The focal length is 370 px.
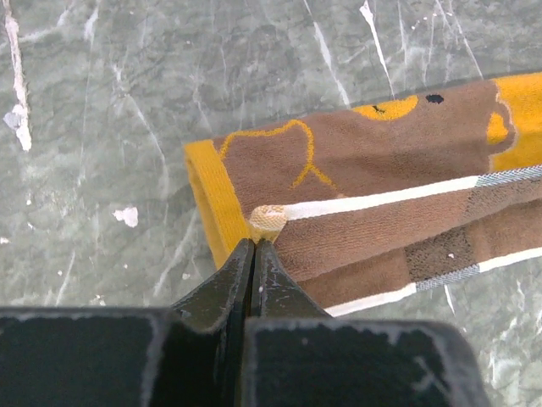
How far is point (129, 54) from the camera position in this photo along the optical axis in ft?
0.715

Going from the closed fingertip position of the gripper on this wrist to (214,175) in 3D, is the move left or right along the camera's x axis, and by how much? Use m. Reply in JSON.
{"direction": "left", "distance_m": 0.026}

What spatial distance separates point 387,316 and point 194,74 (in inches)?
7.46

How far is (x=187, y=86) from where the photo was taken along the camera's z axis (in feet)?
0.727

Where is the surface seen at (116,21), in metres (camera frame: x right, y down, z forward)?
(-0.093, -0.109, 0.220)

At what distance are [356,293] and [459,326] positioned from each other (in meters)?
0.074

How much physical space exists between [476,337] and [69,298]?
24.5 centimetres

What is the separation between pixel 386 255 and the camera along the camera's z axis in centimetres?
22.1

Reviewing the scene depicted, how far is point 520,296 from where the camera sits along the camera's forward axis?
0.241 metres

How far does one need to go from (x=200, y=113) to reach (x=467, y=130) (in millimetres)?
178

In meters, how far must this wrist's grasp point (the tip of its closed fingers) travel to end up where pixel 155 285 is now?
0.083

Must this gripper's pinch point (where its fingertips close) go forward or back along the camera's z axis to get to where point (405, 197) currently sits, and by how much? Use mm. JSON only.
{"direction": "forward", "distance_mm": 23}

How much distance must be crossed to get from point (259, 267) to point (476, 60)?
248 mm

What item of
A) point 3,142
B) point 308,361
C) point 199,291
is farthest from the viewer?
point 3,142

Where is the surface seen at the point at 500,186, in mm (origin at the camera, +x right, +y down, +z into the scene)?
(118, -9, 185)

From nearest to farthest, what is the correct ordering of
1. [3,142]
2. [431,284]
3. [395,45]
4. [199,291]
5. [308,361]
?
[308,361] → [199,291] → [3,142] → [431,284] → [395,45]

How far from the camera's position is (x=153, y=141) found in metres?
0.213

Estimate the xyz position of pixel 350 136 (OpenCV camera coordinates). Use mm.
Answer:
(50, -43, 231)

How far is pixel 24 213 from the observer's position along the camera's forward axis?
0.640 ft

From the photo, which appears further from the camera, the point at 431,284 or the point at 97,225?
the point at 431,284

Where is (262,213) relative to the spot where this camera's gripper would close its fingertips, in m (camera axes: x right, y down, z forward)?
(0.002, -0.014, -0.001)

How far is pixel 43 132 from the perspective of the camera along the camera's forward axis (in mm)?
203

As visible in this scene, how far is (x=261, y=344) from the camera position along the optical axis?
3.3cm

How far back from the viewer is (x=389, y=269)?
0.222 meters

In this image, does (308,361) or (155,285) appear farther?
(155,285)

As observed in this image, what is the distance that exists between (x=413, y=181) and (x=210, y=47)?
154 mm
